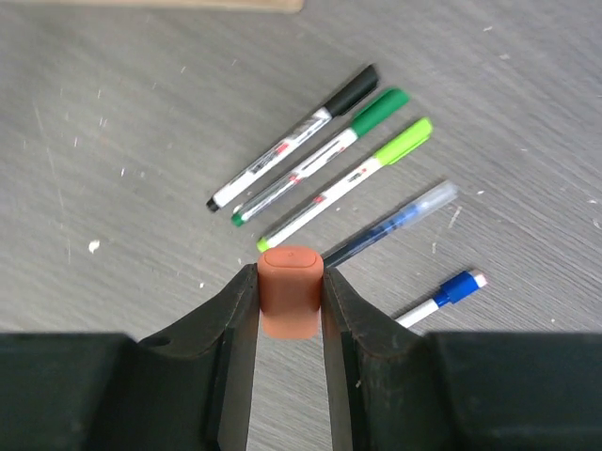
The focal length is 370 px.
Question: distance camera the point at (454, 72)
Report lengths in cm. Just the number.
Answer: 24.4

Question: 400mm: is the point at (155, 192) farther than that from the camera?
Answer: No.

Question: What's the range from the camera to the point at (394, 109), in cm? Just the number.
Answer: 23.8

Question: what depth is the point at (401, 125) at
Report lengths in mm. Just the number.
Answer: 250

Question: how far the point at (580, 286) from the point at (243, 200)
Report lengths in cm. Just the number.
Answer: 26.8

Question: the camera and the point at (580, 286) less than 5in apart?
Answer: No.

